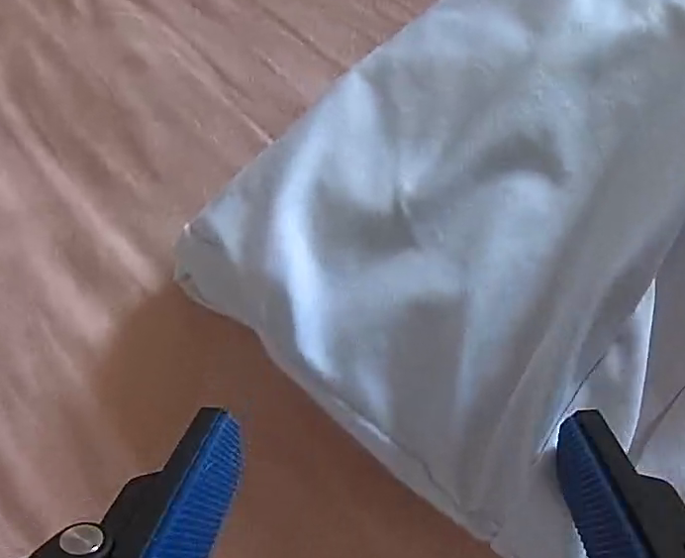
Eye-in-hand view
Taking depth into account, pixel (115, 16) and pixel (174, 472) are 18.4 centimetres apart.
The depth of pixel (174, 472) is 9.4 centimetres.
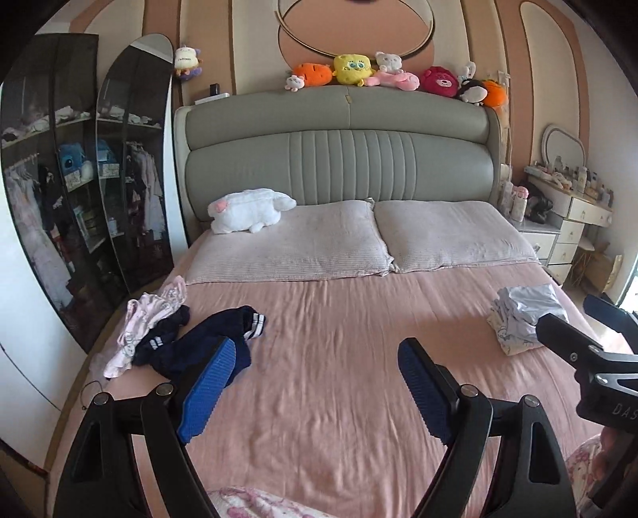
Taking depth into account, pixel (175, 287) and pixel (302, 217) are 52.2 centimetres apart.
The depth of pixel (175, 287) is 68.0 centimetres.
